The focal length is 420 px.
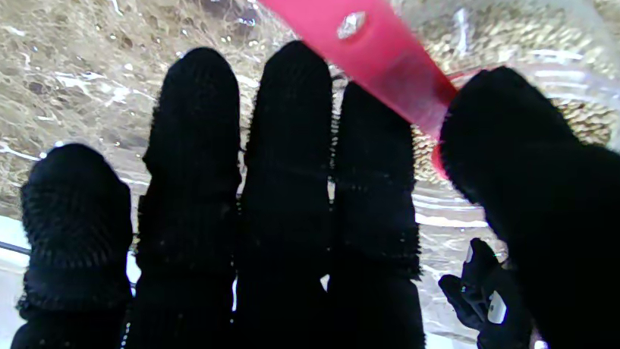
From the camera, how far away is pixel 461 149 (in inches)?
3.27

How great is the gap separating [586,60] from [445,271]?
401mm

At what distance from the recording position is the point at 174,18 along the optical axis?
0.197 m

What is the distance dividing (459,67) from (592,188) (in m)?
0.066

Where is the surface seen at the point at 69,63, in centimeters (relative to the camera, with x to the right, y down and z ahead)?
(-14.1, -6.5, 22.8)

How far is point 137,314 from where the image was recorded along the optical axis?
80 mm

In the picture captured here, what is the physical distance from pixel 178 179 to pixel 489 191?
0.059 meters

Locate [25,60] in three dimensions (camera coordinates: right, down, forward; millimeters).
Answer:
(-168, -67, 227)

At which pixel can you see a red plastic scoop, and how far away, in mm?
(329, 14), 77 mm

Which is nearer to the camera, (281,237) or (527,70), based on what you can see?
(281,237)

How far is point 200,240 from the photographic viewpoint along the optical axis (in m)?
0.084

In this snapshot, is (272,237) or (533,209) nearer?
(533,209)

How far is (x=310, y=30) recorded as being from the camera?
0.078m

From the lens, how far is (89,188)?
0.075m

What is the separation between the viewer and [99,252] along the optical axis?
0.251ft

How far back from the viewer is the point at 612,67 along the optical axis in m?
0.118

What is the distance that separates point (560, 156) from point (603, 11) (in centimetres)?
16.3

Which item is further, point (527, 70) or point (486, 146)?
point (527, 70)
